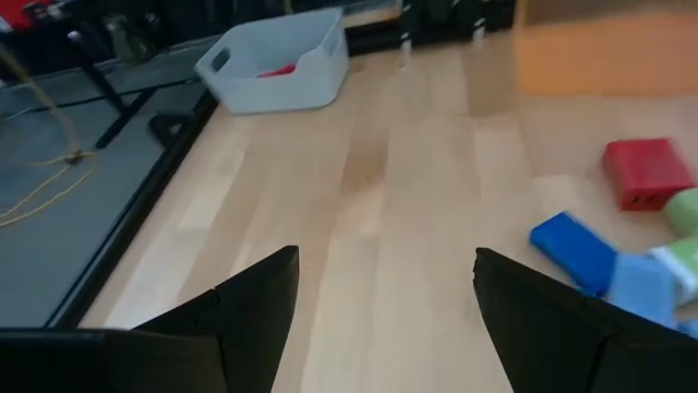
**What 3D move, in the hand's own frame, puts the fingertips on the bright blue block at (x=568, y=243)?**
Right: 148 mm, then down: 63 mm, then forward: 135 mm.

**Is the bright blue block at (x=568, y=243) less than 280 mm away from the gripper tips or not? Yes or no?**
Yes.

